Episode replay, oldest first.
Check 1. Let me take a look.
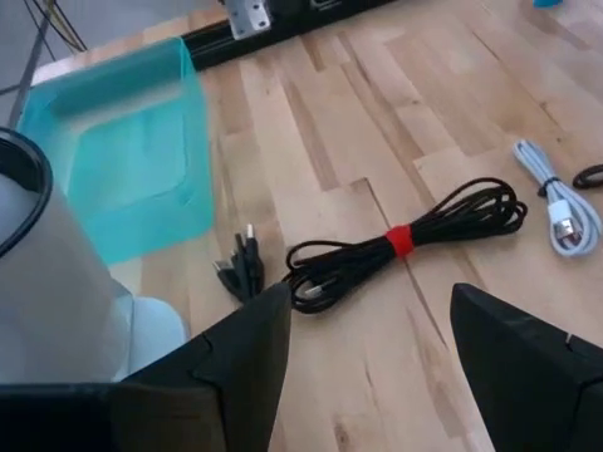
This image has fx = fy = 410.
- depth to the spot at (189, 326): 326 mm.
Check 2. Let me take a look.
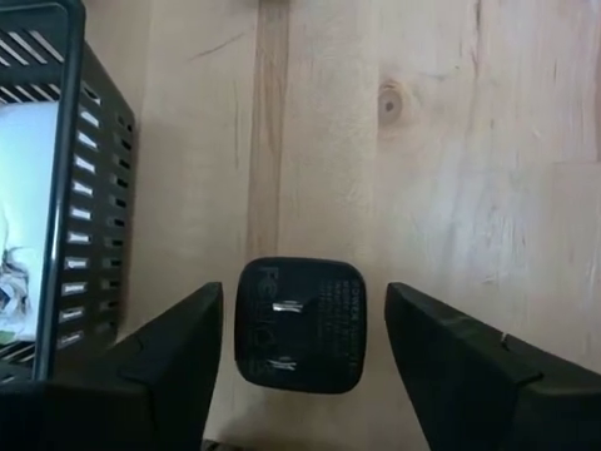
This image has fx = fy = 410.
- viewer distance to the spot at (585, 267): 126 mm.
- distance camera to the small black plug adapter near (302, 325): 97 mm.
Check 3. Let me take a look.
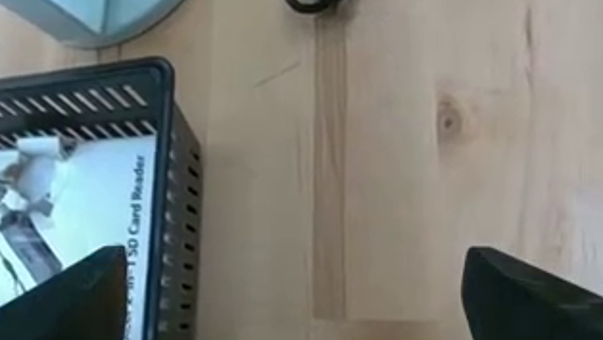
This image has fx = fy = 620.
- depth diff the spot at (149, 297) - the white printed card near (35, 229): -54 mm.
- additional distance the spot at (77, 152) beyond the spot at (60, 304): 159 mm.
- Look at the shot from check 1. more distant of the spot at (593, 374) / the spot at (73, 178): The spot at (73, 178).
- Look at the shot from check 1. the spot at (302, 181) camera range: 388 mm.
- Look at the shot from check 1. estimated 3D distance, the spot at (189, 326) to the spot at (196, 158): 151 mm.
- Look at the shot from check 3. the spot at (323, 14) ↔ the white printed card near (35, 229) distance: 140 mm.
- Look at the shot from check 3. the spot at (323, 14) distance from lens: 244 mm.
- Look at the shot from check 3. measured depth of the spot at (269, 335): 218 mm.
